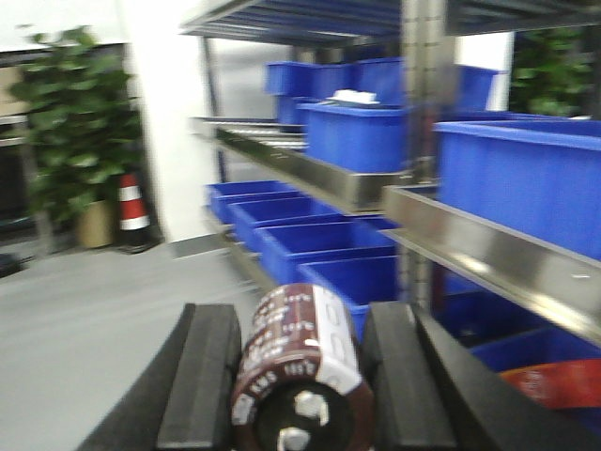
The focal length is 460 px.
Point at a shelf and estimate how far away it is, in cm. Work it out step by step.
Pixel: (488, 255)
Opposite edges: (484, 286), (512, 229)
Apparent size = √((512 - 484)² + (286 - 229)²) = 64 px
True size ≈ 10.6 cm
Depth = focal length · true size / apparent size = 460 · 10.6 / 64 = 76.2 cm
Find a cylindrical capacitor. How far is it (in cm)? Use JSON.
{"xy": [300, 361], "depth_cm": 9.5}
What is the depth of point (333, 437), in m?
0.096
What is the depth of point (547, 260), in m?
0.675
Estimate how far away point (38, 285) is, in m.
2.652
